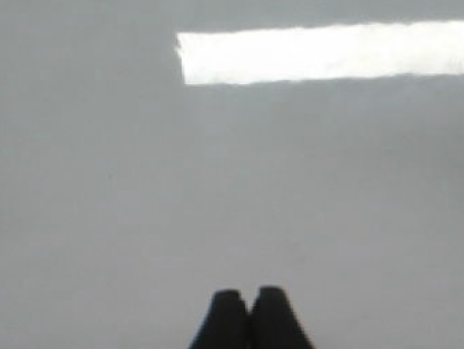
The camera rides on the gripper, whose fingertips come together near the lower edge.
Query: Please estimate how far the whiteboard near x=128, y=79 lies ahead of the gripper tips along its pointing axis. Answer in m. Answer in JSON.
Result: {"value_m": 0.214}
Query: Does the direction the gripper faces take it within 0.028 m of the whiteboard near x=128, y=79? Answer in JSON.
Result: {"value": false}
